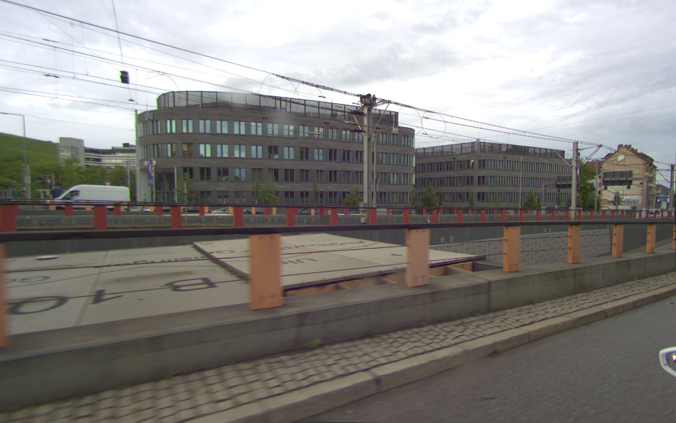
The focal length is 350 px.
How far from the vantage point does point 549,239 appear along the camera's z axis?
23.8 metres

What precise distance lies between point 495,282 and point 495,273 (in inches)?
5.3

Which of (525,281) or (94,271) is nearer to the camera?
(525,281)

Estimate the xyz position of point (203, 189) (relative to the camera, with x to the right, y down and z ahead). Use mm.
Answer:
(-23336, -4078, 59113)

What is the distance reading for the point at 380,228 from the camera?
51.0 feet

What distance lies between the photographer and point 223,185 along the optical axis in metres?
56.1

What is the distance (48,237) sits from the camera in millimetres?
9313

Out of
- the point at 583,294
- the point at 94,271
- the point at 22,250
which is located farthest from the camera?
the point at 22,250

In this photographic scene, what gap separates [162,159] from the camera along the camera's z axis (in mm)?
55482

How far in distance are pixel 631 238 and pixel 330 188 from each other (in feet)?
150

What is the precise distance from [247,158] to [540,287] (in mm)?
55431

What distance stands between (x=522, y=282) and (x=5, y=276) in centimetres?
848

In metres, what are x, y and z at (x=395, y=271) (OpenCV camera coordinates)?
(0.92, 0.94, 5.85)

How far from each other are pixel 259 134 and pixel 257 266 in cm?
5434

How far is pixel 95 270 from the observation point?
6.36 m

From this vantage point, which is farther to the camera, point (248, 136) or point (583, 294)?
point (248, 136)

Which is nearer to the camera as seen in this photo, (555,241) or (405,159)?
(555,241)

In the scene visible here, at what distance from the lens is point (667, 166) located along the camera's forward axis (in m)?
52.1

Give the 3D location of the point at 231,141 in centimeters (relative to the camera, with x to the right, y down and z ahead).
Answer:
(-1766, -1123, 5599)

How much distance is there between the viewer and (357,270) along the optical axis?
17.8 ft

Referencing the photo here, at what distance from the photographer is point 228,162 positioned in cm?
5609

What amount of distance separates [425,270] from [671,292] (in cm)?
604

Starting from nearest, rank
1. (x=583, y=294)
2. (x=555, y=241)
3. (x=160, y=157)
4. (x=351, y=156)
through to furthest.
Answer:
(x=583, y=294) → (x=555, y=241) → (x=160, y=157) → (x=351, y=156)
